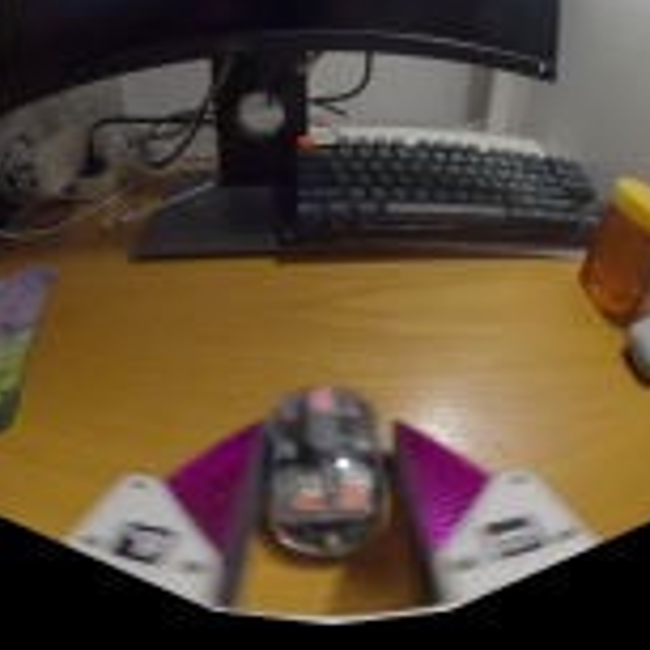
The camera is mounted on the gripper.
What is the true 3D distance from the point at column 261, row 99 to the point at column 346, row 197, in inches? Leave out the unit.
7.1

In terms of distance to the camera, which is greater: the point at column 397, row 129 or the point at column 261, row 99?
point at column 397, row 129

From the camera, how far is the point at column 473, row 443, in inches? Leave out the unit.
8.1

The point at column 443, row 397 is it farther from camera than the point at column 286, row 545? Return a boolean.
true

